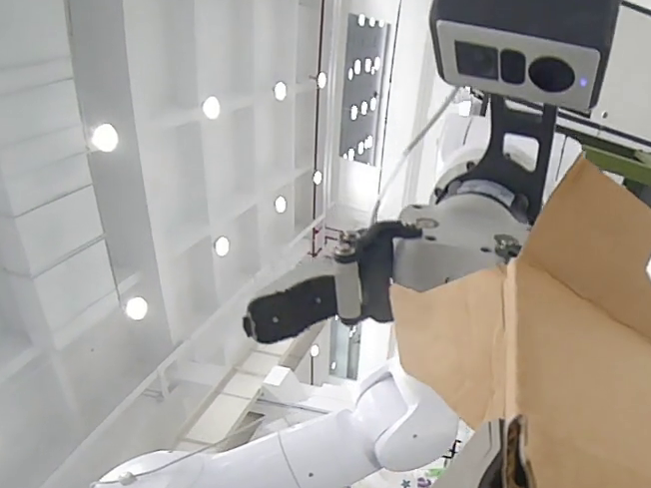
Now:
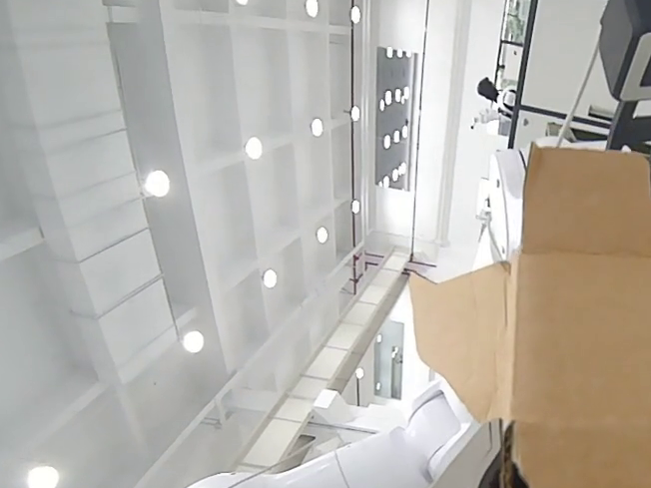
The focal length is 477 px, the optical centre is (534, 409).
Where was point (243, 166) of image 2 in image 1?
[198, 125]
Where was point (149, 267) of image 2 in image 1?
[91, 226]
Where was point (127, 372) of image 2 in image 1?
[62, 337]
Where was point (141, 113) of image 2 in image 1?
[91, 62]
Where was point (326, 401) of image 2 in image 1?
[278, 378]
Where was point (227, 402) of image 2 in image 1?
[170, 374]
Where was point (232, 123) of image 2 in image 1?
[189, 79]
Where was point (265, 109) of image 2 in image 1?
[225, 67]
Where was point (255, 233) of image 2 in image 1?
[208, 197]
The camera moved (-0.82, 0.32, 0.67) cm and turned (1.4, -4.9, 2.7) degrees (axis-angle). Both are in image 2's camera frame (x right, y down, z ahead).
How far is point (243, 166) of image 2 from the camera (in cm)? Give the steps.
Same point in image 1: (198, 125)
Lens distortion: too large to triangulate
Estimated depth ≈ 455.4 cm
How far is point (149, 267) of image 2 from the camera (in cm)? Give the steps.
Same point in image 1: (91, 226)
Lens distortion: too large to triangulate
Estimated depth ≈ 412.5 cm
